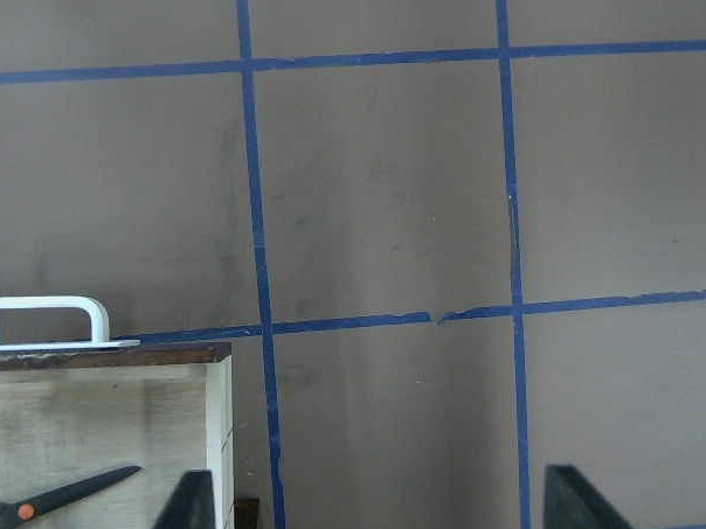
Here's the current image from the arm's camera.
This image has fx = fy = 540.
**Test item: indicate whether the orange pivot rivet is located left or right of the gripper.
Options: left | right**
left

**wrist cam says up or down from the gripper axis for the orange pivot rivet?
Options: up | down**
down

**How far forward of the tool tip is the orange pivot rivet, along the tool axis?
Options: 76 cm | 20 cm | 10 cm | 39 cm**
20 cm

